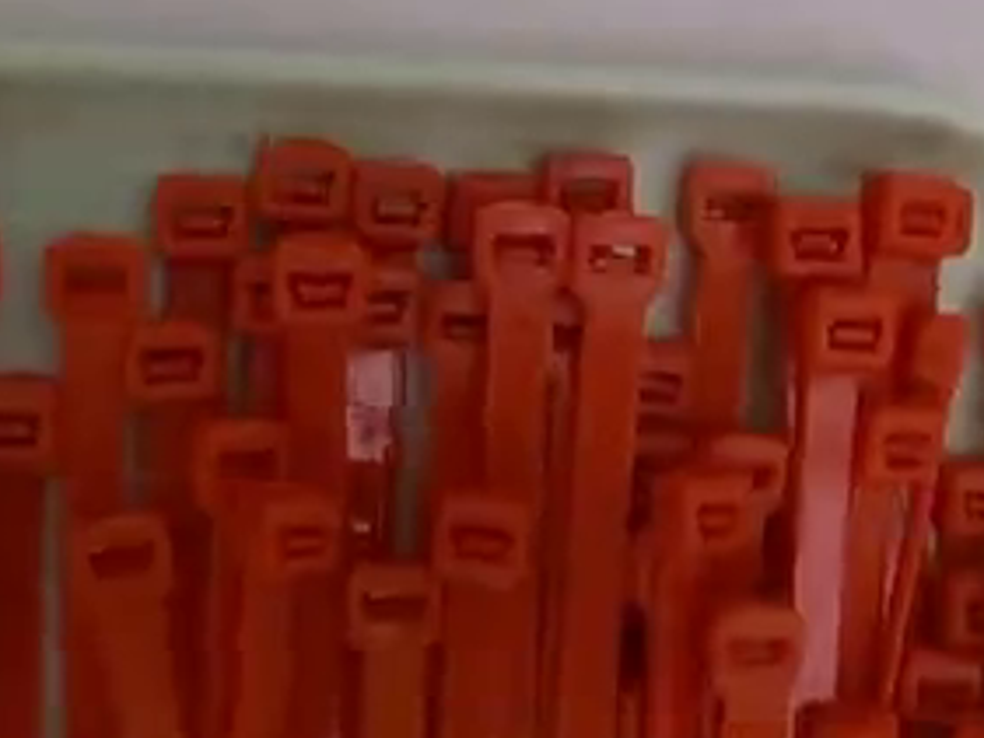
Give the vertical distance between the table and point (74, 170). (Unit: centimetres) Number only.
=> 0.0
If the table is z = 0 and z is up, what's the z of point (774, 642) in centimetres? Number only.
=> 1.5
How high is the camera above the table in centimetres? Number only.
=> 14.5
